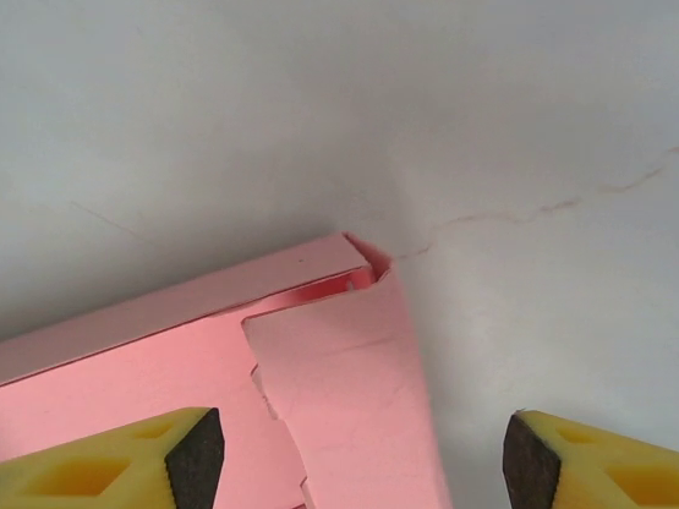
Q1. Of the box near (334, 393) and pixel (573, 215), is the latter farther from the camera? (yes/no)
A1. Yes.

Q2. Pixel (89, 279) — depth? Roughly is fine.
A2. 15 cm.

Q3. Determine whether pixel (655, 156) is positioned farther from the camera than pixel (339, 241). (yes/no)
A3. Yes.

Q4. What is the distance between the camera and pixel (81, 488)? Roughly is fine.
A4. 7 cm.

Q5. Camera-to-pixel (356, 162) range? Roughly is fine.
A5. 16 cm.

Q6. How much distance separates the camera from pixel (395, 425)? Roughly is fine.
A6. 14 cm.

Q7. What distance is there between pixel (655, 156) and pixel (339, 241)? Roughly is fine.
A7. 14 cm.

